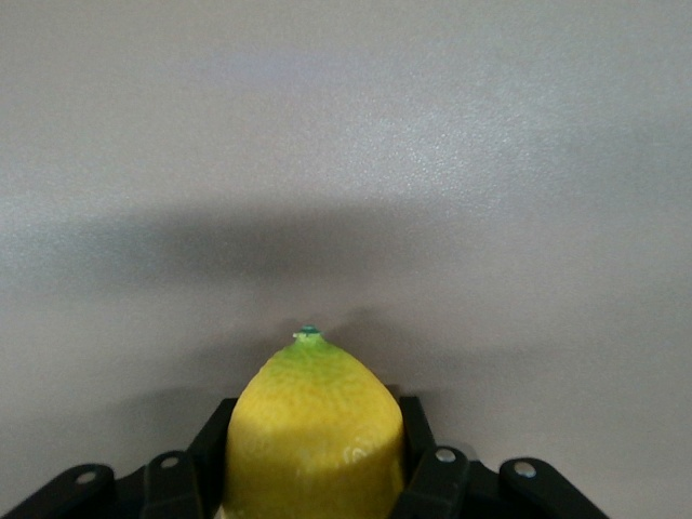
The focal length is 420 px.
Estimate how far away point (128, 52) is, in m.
0.142
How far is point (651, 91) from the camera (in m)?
0.140
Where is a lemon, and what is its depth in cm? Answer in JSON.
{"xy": [316, 443], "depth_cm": 10.9}
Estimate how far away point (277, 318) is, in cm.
15.5
